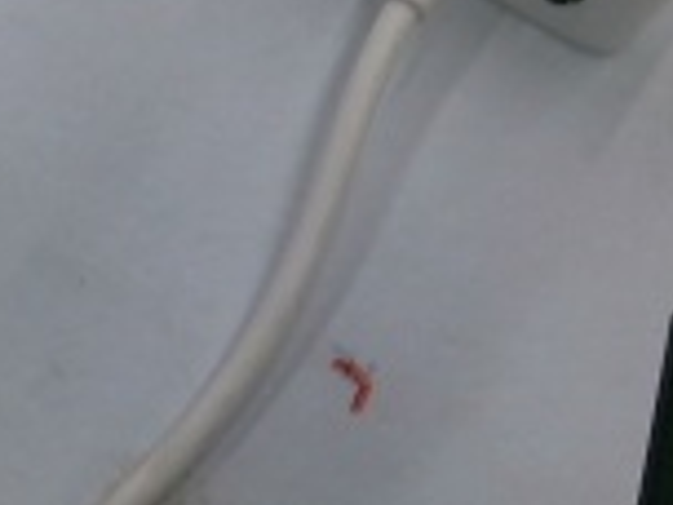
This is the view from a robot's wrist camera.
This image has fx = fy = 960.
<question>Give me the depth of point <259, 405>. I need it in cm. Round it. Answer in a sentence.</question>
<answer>As far as I can tell, point <259, 405> is 19 centimeters from the camera.</answer>
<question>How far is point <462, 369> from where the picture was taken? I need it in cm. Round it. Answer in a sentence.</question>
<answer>In this image, the depth of point <462, 369> is roughly 19 centimeters.</answer>
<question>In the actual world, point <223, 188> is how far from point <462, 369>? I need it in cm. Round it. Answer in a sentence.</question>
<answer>Point <223, 188> and point <462, 369> are 6 centimeters apart.</answer>
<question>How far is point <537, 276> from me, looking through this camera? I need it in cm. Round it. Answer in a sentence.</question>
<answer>From the viewpoint of this photo, point <537, 276> is 20 centimeters away.</answer>
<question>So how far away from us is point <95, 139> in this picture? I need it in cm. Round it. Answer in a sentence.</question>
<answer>Looking through the camera, point <95, 139> is about 19 centimeters away.</answer>
